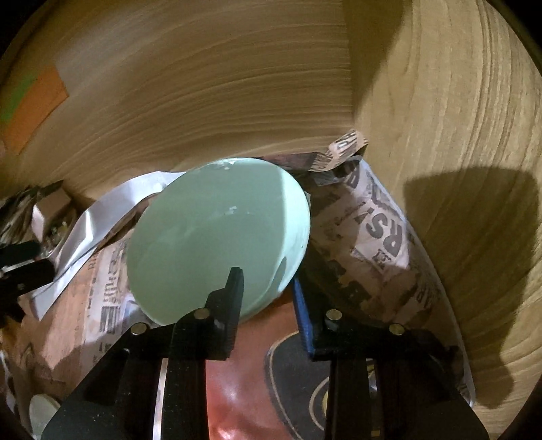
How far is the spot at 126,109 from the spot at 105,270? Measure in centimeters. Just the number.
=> 19.2
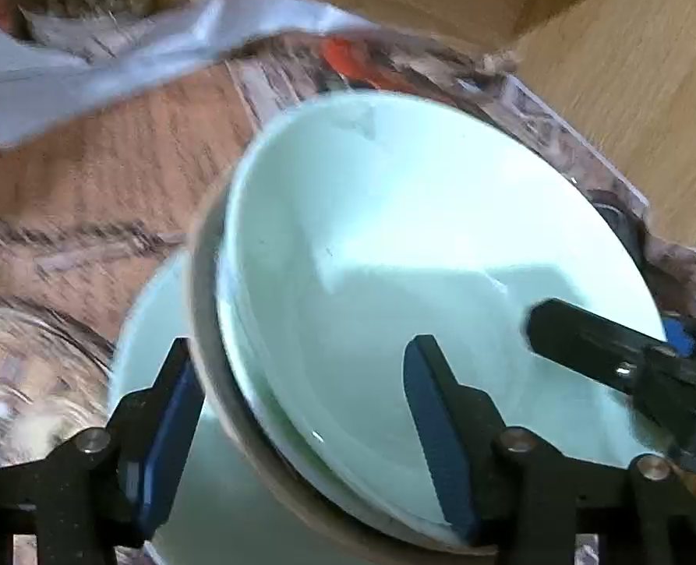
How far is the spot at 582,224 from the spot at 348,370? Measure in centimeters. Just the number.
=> 10.4
